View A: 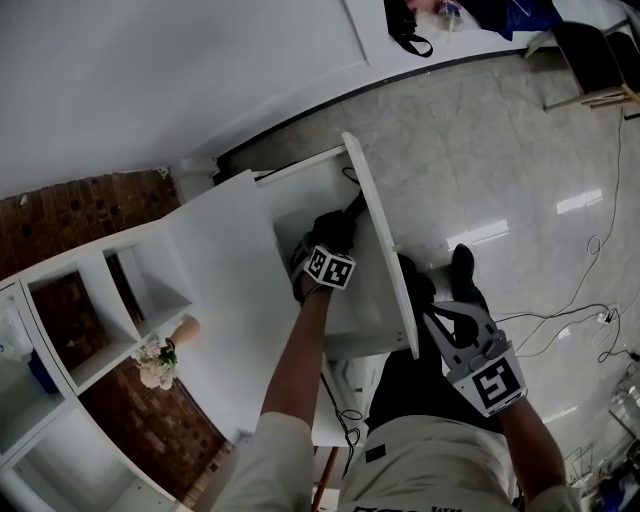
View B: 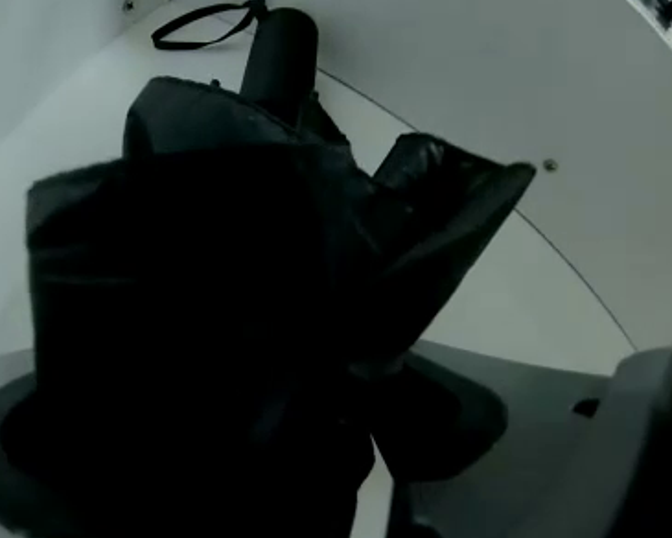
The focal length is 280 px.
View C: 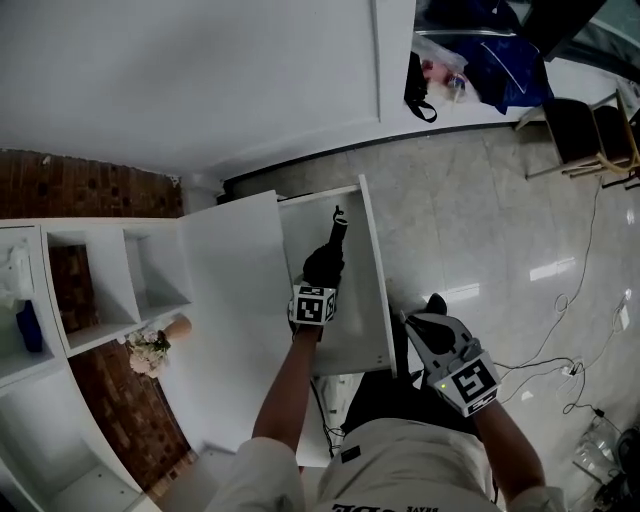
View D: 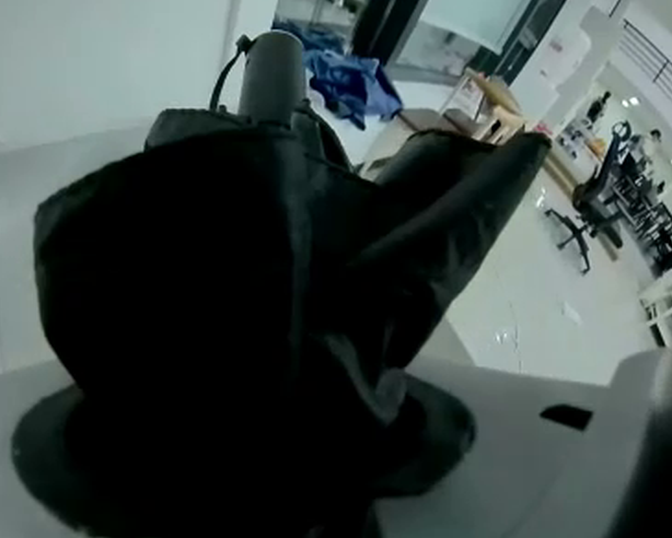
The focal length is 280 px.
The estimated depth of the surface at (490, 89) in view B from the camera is 34.7 centimetres.
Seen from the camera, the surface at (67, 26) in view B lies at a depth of 20.6 centimetres.
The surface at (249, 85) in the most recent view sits 10.9 centimetres from the camera.
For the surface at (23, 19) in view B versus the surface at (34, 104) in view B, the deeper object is the surface at (34, 104) in view B.
